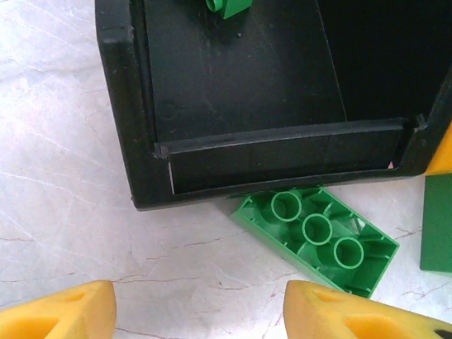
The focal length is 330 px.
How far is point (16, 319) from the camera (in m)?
0.07
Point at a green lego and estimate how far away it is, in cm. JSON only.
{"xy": [304, 224], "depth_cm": 13.5}
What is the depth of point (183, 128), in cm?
16.0
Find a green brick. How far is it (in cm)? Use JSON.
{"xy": [444, 245], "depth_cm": 14.6}
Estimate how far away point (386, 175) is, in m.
0.13
